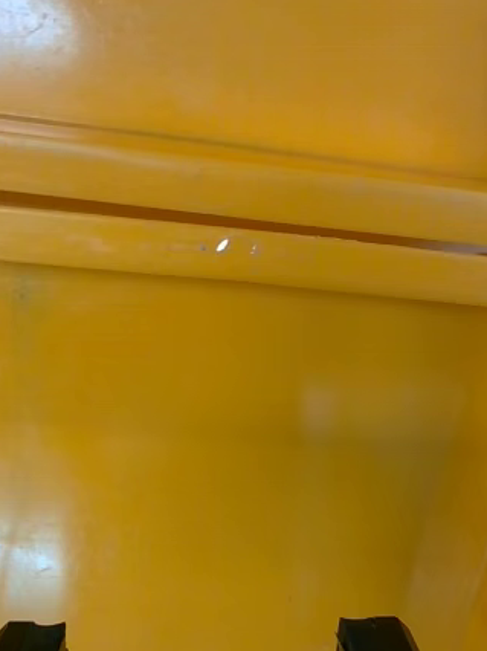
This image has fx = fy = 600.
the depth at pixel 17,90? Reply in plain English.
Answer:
209 mm from the camera.
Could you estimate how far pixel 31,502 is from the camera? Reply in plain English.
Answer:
254 mm from the camera.
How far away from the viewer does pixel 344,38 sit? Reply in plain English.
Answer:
About 219 mm from the camera.
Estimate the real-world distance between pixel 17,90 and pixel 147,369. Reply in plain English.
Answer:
Close to 113 mm.
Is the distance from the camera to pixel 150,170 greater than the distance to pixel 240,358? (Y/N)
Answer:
N
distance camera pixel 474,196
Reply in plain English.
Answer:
Roughly 177 mm.
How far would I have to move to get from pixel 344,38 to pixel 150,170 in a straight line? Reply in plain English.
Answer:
I get 102 mm.
